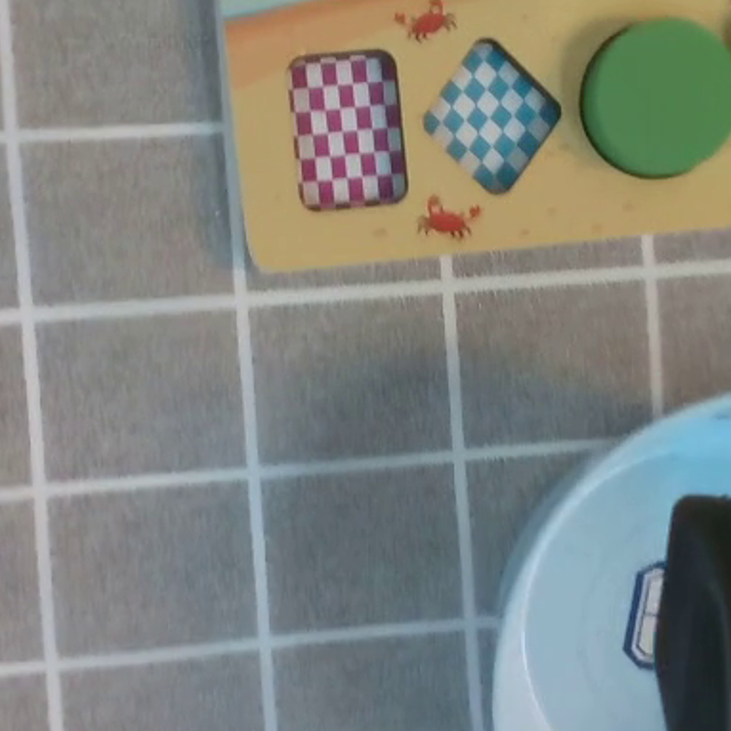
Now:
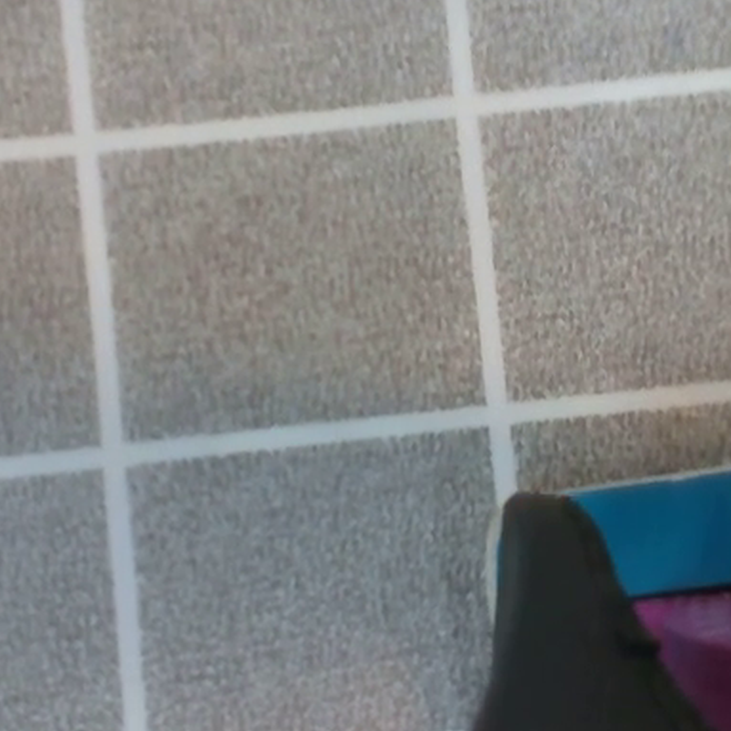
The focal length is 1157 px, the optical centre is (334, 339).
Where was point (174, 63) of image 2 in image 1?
out of view
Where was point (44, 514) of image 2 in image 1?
out of view
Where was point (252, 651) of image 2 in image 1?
out of view
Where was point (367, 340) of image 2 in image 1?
out of view
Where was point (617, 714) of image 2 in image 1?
on the gripper
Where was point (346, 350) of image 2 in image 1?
out of view
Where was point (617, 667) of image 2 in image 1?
on the gripper
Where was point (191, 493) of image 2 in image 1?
out of view
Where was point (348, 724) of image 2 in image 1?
out of view
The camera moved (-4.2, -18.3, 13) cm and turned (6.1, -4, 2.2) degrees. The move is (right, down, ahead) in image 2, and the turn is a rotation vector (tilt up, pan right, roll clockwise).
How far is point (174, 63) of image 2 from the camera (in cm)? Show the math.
In image 1: out of view, so can't triangulate
Depth ≈ 15.4 cm
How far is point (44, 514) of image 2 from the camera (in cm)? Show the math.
In image 1: out of view, so can't triangulate
Depth ≈ 14.8 cm
